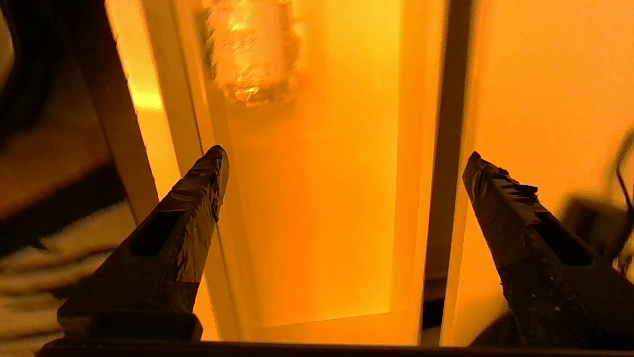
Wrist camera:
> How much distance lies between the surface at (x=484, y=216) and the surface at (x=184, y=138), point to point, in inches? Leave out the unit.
8
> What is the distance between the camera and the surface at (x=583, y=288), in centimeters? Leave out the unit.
7
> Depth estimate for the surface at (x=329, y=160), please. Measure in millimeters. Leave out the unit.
345
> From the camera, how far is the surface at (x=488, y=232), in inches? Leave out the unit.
4
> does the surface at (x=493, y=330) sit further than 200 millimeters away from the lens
yes
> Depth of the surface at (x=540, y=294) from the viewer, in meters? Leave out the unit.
0.08
